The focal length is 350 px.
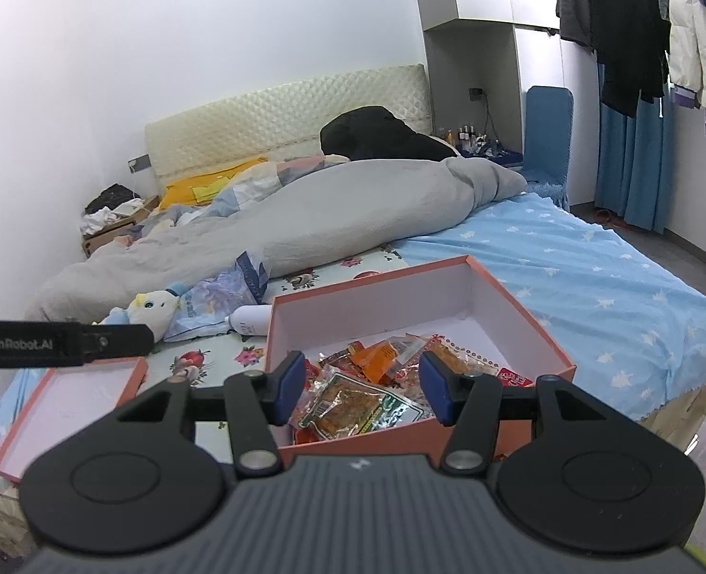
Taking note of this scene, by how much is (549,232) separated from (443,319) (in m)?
0.465

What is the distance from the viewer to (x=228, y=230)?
0.983 m

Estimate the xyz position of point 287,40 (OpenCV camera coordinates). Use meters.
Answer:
(-0.410, -1.495, 1.739)

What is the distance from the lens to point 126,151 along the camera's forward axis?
6.134ft

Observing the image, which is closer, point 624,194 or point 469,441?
point 469,441

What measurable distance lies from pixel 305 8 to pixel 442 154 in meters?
1.387

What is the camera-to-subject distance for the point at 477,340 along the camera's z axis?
549 mm

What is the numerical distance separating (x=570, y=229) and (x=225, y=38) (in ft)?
6.966

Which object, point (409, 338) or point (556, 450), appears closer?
point (556, 450)

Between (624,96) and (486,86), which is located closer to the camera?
(624,96)

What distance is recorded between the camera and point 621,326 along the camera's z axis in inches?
18.56

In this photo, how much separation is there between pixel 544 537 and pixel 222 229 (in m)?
1.079

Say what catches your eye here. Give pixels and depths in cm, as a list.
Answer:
- pink box [371, 285]: 57.0 cm
- green-edged snack bag [352, 403]: 42.9 cm

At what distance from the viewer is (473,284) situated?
570 mm

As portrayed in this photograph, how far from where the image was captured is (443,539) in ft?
0.127

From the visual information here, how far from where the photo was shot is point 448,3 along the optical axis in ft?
4.472

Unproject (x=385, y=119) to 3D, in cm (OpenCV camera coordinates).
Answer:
(12.8, -67.3, 129.4)

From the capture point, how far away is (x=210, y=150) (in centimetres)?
189.9
